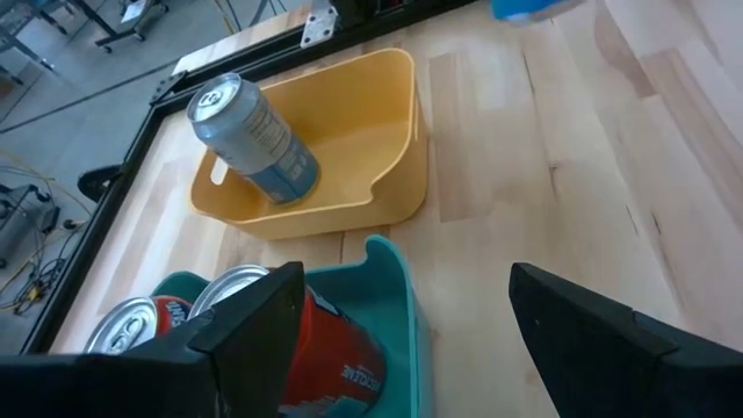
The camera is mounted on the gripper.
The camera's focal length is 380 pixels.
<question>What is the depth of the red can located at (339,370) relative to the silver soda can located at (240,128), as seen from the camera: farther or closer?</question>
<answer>Closer.</answer>
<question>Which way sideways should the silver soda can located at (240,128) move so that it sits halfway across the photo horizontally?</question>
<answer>Right.</answer>
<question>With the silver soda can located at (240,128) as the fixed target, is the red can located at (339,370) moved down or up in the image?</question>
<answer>Up.</answer>
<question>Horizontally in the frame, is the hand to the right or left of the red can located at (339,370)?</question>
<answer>Right.</answer>
